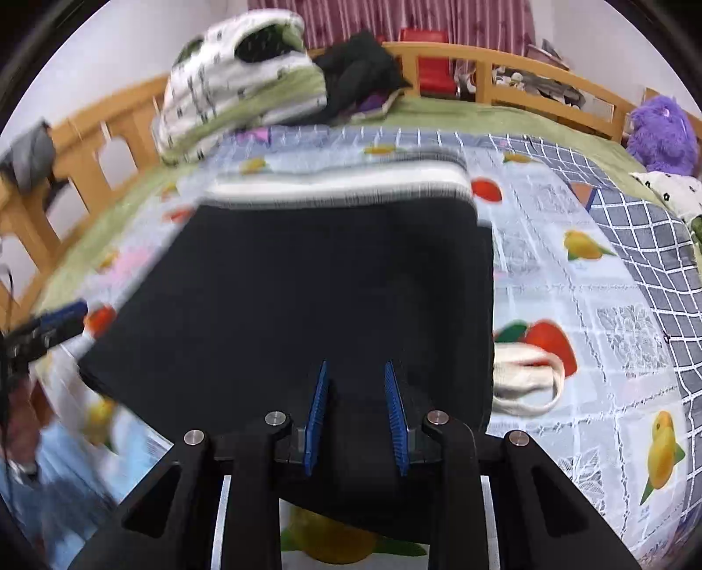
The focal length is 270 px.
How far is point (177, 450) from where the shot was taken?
2.21 inches

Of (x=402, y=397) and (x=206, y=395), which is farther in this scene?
(x=206, y=395)

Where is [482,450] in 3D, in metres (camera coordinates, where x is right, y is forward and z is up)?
(0.038, 0.066, -0.046)

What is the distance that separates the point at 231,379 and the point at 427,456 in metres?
0.138

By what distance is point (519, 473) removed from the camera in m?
0.051

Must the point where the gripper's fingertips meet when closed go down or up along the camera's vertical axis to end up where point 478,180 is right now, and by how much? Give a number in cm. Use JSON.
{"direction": "up", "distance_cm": 20.4}

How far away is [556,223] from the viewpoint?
0.257 metres

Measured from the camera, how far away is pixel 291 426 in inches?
2.98

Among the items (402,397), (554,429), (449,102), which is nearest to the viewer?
(402,397)

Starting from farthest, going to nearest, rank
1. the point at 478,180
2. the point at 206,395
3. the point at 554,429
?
1. the point at 478,180
2. the point at 206,395
3. the point at 554,429

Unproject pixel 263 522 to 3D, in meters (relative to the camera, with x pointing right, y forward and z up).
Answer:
(-0.020, 0.040, -0.047)

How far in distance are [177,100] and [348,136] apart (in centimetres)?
62.4

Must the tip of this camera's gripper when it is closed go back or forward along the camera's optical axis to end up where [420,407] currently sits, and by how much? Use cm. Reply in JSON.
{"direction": "back", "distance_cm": 4.4}

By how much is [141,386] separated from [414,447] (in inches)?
8.58

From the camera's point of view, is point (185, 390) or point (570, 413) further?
point (185, 390)

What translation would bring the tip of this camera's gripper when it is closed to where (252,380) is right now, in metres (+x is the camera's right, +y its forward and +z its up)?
(-0.065, 0.025, -0.014)

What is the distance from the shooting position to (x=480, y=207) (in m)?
0.292

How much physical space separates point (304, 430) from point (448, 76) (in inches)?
81.62

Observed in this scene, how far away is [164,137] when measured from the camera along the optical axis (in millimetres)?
633

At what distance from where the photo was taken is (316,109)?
1.838ft

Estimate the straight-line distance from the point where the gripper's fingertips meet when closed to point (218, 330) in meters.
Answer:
0.116

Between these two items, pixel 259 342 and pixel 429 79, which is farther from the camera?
pixel 429 79

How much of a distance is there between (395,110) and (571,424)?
862 mm

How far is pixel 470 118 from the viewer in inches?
23.75

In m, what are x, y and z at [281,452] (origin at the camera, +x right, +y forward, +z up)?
(-0.021, 0.066, -0.044)

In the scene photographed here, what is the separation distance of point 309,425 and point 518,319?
17.9 centimetres

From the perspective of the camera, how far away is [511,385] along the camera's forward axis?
15.0 centimetres
